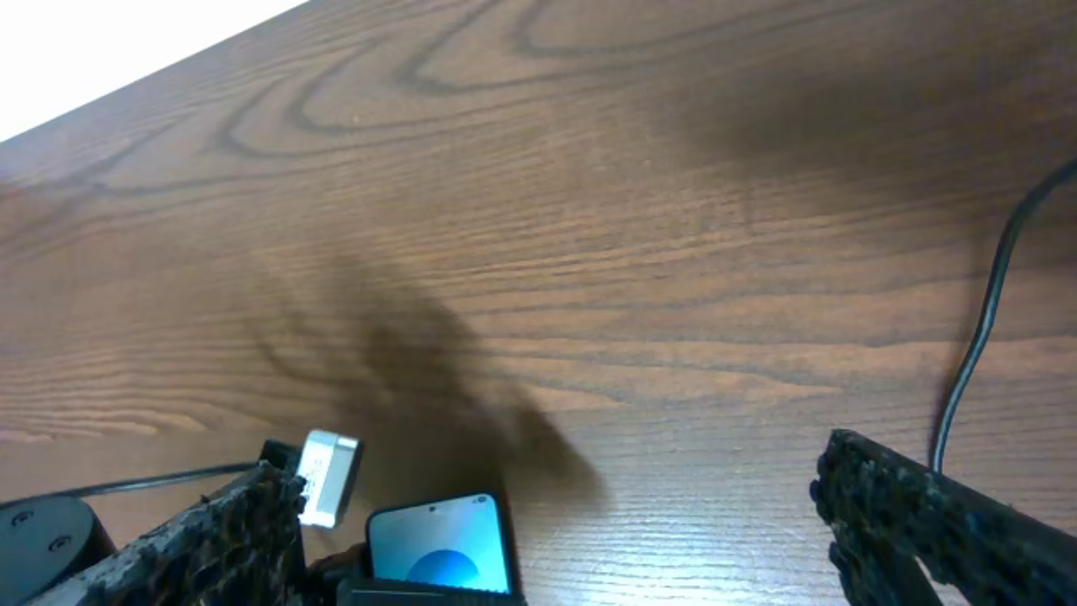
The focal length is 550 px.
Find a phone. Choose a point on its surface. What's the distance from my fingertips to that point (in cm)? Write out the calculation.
Where the fingertips would meet: pixel (532, 501), depth ≈ 9.5 cm
Phone: pixel (435, 541), depth ≈ 31.1 cm
Ahead = object depth - fingertip depth = 31.1 - 9.5 = 21.6 cm
Right of the fingertips ≈ -5.6 cm
Down from the fingertips ≈ 10.3 cm
Total distance = √(ahead² + right² + down²) = √(21.6² + (-5.6)² + 10.3²) = 24.6 cm
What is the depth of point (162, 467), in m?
0.450
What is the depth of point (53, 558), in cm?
19.5
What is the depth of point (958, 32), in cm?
26.4
